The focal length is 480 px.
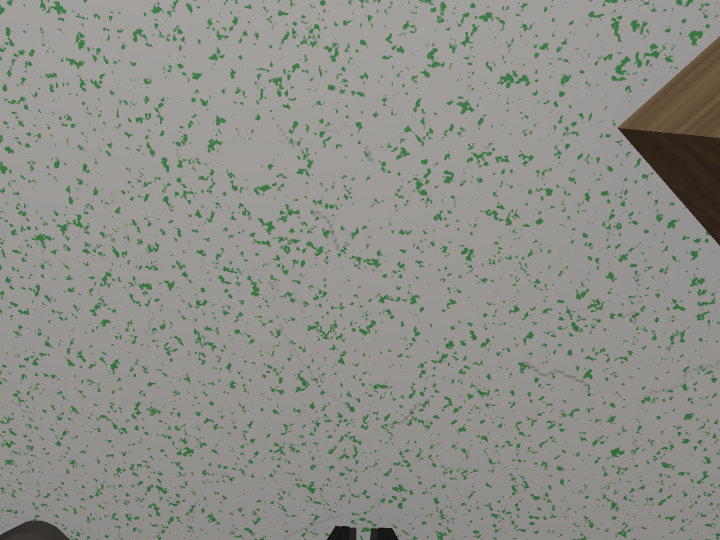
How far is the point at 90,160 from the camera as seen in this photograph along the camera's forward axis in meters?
0.084

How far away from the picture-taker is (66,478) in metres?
0.108

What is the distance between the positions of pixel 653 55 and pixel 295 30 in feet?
0.179

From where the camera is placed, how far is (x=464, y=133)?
0.079m

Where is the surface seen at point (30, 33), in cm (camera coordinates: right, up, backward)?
(-5.3, 3.8, -7.8)

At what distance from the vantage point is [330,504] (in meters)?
0.105

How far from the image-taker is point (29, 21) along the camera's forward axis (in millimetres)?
78

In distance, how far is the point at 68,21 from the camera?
0.077m

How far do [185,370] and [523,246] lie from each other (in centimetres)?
6.9

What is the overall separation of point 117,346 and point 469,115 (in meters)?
0.079

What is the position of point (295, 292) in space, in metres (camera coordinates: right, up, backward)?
(-0.012, -0.004, -0.090)

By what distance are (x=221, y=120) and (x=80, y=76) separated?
0.079 ft

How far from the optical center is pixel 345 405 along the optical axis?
0.317 feet

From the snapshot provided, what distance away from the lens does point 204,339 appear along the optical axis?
94 mm

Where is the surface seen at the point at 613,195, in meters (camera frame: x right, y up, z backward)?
(0.042, 0.012, -0.080)

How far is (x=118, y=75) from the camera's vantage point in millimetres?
79

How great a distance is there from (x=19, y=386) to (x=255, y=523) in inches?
2.28
